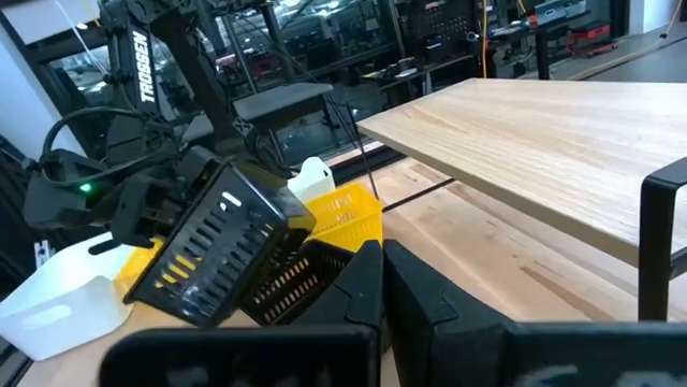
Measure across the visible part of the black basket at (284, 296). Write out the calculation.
True span ≈ 11.1 cm
Opposite edges: (256, 321), (336, 247)
Span in the image = √((336 − 256)² + (321 − 247)²) = 109 px
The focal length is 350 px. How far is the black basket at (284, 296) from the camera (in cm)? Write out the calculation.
Distance from the camera = focal length × true span / span in the image = 350 × 11.1 / 109 = 35.6 cm
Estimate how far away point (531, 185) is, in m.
0.21
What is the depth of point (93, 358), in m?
0.43
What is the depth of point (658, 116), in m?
0.24
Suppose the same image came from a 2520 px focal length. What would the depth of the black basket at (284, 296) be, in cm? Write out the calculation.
Distance from the camera = focal length × true span / span in the image = 2520 × 11.1 / 109 = 256.6 cm
